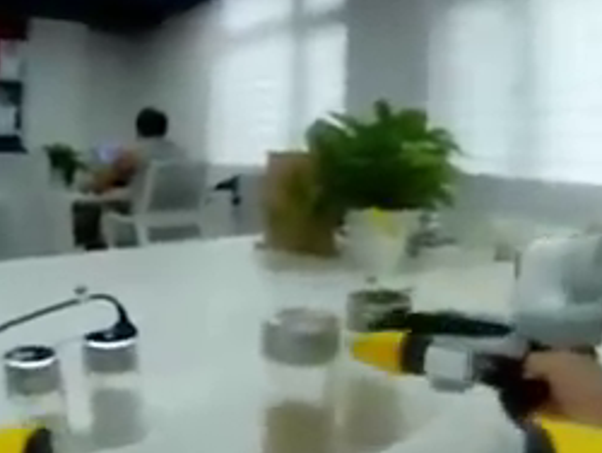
[request] To reach the potted plant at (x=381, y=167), which vertical direction in the picture must the bottle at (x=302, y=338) travel?
a: up
b: down
[reply] a
[request] Fingers open to 10 centimeters. Is the potted plant too wide for them?
a: Yes
b: No
[reply] a
[request] The potted plant is the goal; which way does the bottle move relative to the camera: farther or closer?
a: farther
b: closer
[reply] a
